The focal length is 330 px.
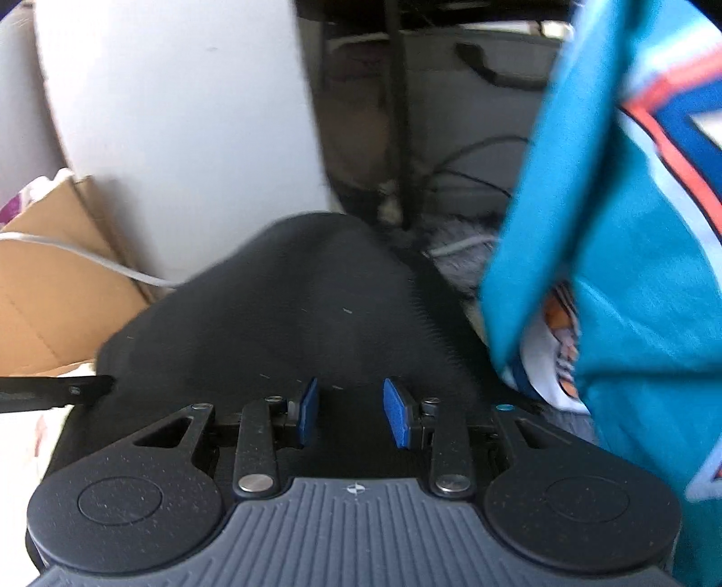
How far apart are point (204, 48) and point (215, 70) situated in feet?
0.078

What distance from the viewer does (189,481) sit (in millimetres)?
53

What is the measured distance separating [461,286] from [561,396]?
0.555 ft

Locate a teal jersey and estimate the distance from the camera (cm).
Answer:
[632, 271], 9.0 cm

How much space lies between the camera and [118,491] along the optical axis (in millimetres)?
45

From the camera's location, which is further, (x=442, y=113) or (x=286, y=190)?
(x=442, y=113)

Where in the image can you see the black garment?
(289, 316)

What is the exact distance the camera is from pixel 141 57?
0.174 metres

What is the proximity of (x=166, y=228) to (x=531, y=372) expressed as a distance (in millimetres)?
319

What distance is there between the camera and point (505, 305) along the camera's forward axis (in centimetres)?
17.2

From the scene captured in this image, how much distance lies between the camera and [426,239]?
0.424 metres

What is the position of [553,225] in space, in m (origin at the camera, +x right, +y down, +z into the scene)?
(0.081, -0.033, 0.119)

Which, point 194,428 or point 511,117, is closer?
point 194,428

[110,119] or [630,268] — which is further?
[110,119]

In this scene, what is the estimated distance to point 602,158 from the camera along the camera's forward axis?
0.293 ft

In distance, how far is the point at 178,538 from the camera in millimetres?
39

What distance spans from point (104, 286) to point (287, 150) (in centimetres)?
23.3

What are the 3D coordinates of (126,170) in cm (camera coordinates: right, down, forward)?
(-20.5, -12.1, 23.0)

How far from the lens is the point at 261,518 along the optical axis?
1.84 inches
